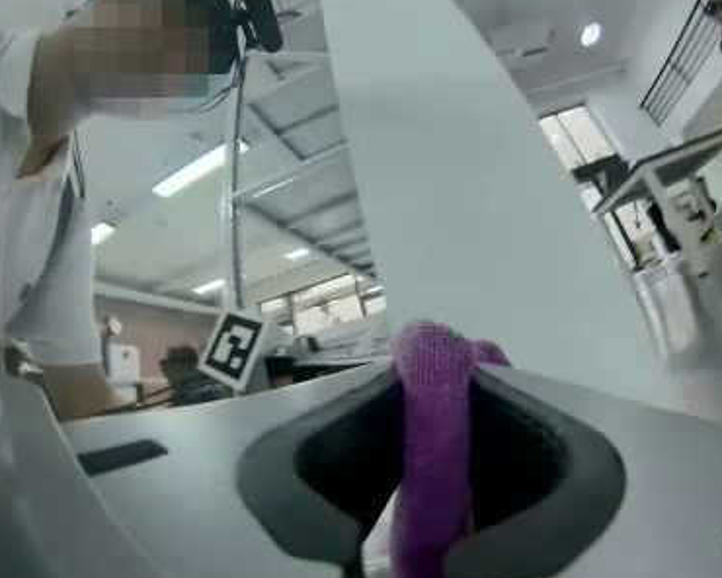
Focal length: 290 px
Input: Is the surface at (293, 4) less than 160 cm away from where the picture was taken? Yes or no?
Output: Yes
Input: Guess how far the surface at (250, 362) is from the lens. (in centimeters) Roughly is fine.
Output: Around 26 cm
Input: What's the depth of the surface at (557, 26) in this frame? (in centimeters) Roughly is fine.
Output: Around 316 cm
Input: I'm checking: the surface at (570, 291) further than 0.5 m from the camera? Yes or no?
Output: No
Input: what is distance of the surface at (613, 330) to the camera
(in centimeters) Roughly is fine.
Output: Around 23 cm
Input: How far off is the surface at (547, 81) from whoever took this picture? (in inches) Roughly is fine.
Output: Around 174 in
